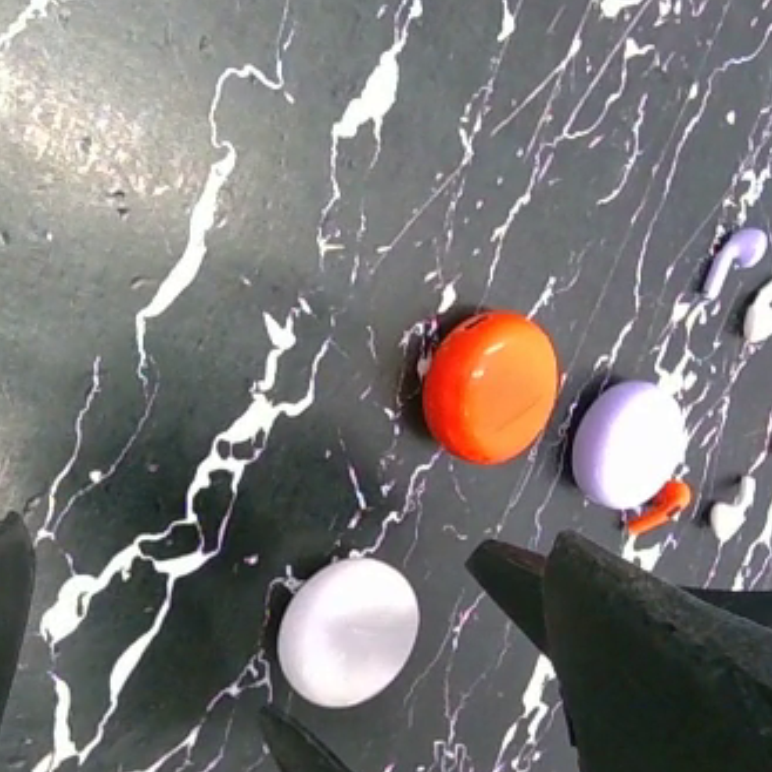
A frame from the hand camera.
- width of the white case?
[A] 50 mm
[B] 246 mm
[C] 145 mm
[D] 85 mm
- [A] 50 mm
